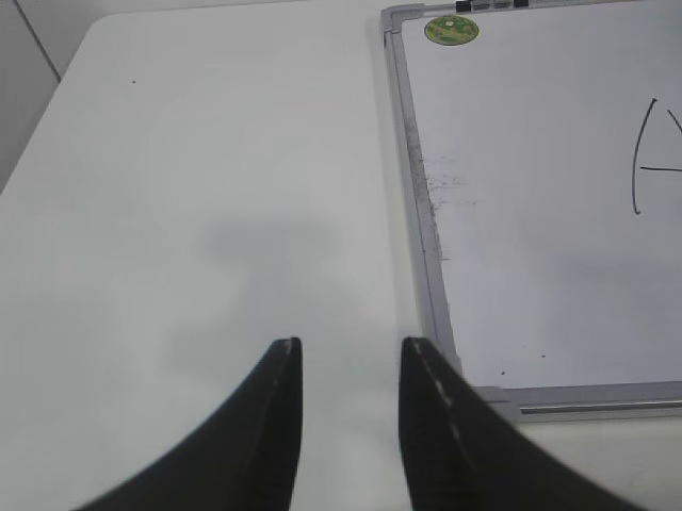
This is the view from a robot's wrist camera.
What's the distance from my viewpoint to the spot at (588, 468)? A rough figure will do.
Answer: Along the camera's viewing axis, the spot at (588, 468) is 28 cm out.
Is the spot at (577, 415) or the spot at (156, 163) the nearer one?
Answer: Weighing the spot at (577, 415) against the spot at (156, 163) for camera distance, the nearer is the spot at (577, 415).
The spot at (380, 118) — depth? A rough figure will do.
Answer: The distance between the lens and the spot at (380, 118) is 48 cm.
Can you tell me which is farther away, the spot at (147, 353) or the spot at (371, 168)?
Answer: Of the spot at (147, 353) and the spot at (371, 168), the more remote from the camera is the spot at (371, 168).
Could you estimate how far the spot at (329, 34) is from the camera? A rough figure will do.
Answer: Relative to the camera, the spot at (329, 34) sits at a depth of 57 cm.
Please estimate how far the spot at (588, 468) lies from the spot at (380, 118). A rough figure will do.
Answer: In the real scene, the spot at (588, 468) and the spot at (380, 118) are separated by 32 cm, point to point.
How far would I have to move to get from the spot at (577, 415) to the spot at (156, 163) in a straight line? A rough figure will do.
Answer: Between the spot at (577, 415) and the spot at (156, 163), the distance is 37 cm.
